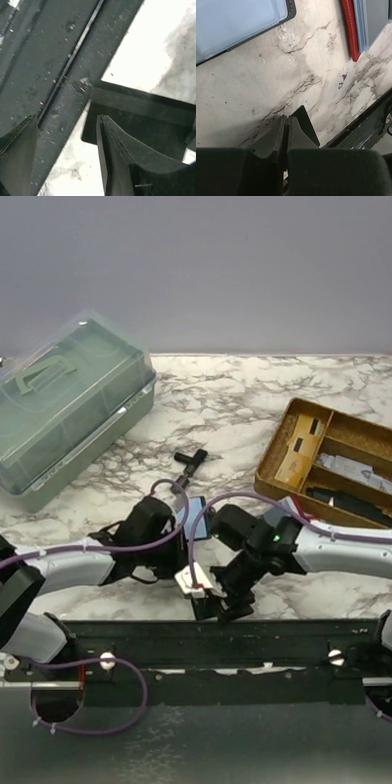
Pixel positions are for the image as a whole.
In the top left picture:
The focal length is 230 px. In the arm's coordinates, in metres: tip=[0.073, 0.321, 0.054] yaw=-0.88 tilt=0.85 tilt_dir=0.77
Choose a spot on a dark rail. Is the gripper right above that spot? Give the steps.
Dark rail: at (84, 35)
Going straight down, the gripper lands at: (76, 112)
Offset right in the image ~ 0.008 m
Offset up in the image ~ 0.066 m
Image right, in the arm's axes = (cos(yaw), sin(yaw)) = (cos(-0.88), sin(-0.88)) = (0.637, -0.771)
Image up, in the arm's axes = (-sin(yaw), cos(yaw)) = (0.771, 0.637)
Move = offset right * image right + offset up * image up = 0.008 * (0.637, -0.771) + 0.066 * (0.771, 0.637) = (0.056, 0.036) m
Target = tip + move = (0.073, 0.321) + (0.056, 0.036) = (0.129, 0.357) m
Length of the move = sqrt(0.056**2 + 0.036**2) = 0.067 m
Lined up (within 0.02 m)? 0.067 >= 0.02, so no
